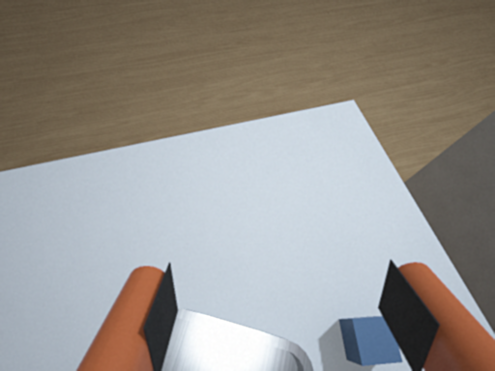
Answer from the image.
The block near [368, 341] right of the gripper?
yes
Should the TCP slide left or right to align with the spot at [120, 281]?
To grasp the spot at [120, 281], the jaws have to slide left.
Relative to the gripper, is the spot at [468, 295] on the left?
no
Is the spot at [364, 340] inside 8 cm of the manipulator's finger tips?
no
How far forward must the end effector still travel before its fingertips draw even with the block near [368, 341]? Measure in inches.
To be level with the block near [368, 341], the gripper must still advance 1.6 in.
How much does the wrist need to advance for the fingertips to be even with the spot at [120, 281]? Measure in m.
The fingertips would draw even with the spot at [120, 281] after a forward move of 0.079 m.
